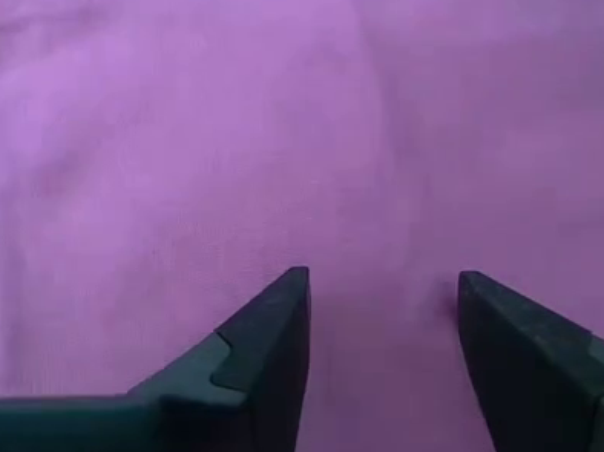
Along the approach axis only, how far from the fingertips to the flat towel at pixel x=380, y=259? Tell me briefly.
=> Approx. 12 millimeters.
